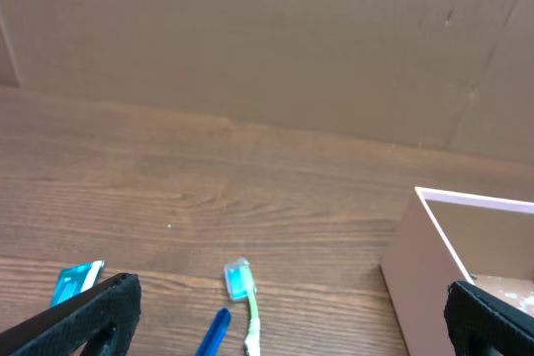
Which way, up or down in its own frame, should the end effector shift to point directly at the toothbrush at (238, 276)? down
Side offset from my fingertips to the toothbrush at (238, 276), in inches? 1.8 in to the left
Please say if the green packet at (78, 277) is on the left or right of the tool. left
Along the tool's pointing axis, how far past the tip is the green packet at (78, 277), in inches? 5.0 in
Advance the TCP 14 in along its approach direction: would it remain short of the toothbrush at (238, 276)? nope
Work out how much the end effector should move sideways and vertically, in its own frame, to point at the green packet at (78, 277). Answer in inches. 6.8 in to the left / 4.5 in down
